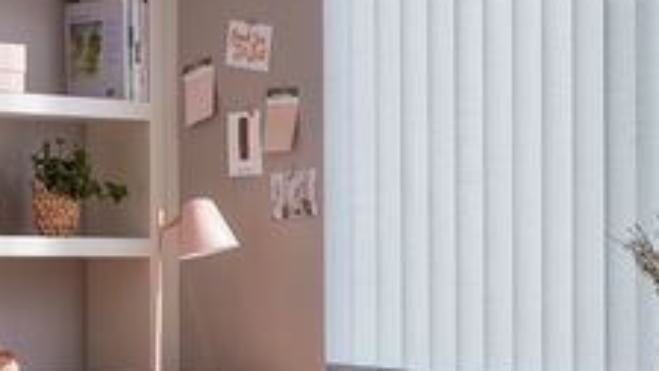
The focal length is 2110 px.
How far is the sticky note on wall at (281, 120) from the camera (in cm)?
454.3
